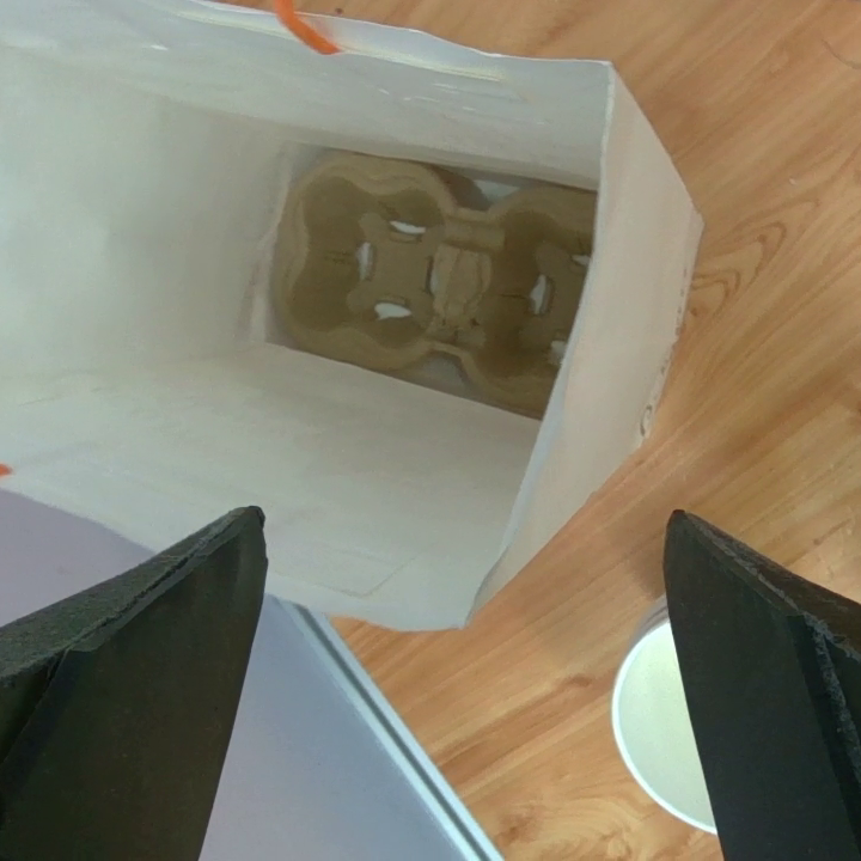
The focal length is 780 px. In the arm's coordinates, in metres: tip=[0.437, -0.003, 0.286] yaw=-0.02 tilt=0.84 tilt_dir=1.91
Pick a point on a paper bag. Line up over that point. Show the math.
Paper bag: pixel (140, 234)
Spot straight below the gripper: (535, 497)
Gap right in the image: about -0.195 m
Gap up in the image: about 0.084 m
Image right, in the arm's axes = (cos(yaw), sin(yaw)) = (cos(-0.02), sin(-0.02)) = (1.000, -0.020)
Image up, in the arm's axes = (-sin(yaw), cos(yaw)) = (0.020, 1.000)
Move = gap right * image right + gap up * image up = -0.195 * (1.000, -0.020) + 0.084 * (0.020, 1.000) = (-0.193, 0.088) m
Target = tip + move = (0.437, -0.003) + (-0.193, 0.088) = (0.244, 0.085) m
Distance to move = sqrt((-0.193)^2 + 0.088^2) = 0.212 m
Lined up to begin with (within 0.02 m)? 0.212 >= 0.02, so no
